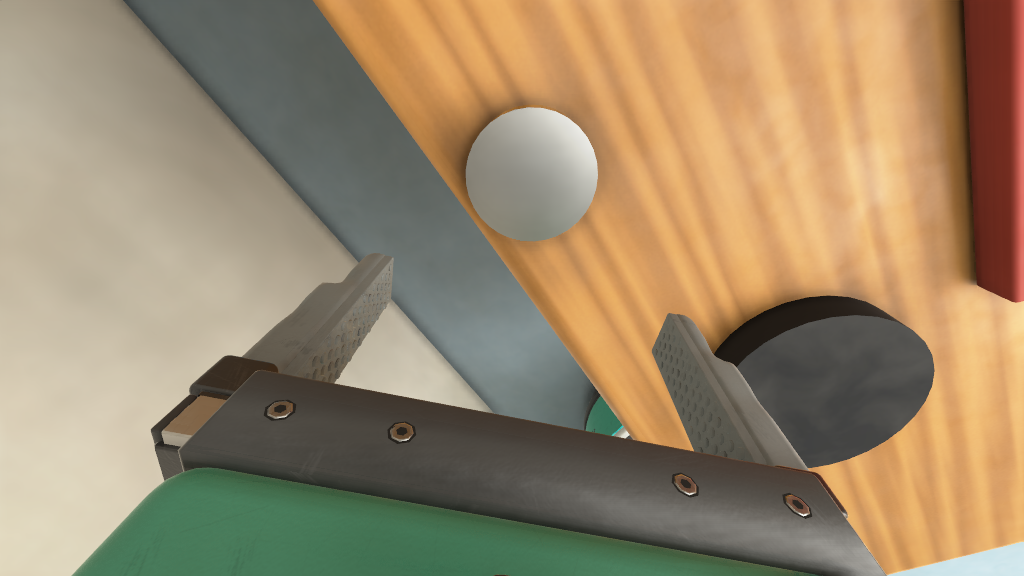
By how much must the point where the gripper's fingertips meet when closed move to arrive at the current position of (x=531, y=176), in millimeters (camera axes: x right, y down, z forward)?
(4, -66, 48)

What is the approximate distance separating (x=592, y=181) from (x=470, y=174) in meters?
0.065

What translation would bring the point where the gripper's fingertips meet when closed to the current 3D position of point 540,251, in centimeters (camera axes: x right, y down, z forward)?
(1.2, -3.1, 9.5)

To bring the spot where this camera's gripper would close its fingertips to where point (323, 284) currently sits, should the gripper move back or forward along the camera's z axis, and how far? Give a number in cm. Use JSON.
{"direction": "back", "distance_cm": 3.6}

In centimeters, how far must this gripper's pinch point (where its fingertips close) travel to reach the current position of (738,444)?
8.6

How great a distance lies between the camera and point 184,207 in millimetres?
722

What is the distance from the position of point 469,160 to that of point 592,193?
0.068m

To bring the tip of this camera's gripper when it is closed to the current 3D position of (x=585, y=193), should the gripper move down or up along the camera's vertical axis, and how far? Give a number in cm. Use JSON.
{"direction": "up", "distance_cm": 5.8}

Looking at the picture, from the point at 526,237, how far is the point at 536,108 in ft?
0.221

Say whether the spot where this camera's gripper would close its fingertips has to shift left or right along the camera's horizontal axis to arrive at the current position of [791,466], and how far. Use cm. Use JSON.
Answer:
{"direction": "right", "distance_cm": 6.1}

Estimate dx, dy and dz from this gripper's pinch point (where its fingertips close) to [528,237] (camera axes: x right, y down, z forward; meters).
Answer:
(0.003, -0.036, 0.064)

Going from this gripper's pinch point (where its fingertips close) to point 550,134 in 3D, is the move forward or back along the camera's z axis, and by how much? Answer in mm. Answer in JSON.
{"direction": "forward", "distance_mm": 38}

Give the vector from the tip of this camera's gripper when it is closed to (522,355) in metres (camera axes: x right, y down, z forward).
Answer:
(0.025, 0.196, 1.046)

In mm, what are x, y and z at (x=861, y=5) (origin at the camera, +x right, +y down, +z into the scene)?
(168, -136, 193)

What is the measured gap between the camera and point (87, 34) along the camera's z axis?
28.59 inches

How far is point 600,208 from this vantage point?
245 millimetres

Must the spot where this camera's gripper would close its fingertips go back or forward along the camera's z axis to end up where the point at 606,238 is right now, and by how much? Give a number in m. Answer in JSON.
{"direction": "forward", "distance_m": 0.089}

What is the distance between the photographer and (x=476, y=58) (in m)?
0.211

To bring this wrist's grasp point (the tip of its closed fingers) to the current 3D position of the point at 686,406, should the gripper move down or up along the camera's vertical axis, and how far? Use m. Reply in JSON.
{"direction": "down", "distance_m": 0.032}

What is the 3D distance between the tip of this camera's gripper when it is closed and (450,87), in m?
0.133
